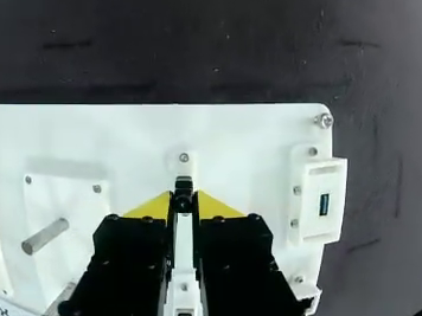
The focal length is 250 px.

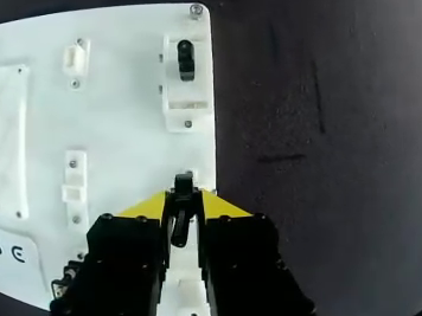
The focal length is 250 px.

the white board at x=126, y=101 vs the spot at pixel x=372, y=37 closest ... The white board at x=126, y=101.
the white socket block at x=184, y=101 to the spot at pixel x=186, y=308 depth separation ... 0.028 m.
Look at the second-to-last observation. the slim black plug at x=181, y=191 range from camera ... 0.119 m.
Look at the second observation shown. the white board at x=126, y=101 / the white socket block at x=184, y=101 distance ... 0.044 m.
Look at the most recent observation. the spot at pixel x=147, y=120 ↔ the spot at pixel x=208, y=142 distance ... 0.041 m.
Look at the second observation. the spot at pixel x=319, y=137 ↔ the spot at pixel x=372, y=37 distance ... 0.116 m.
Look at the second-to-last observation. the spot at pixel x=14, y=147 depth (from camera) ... 0.131 m.
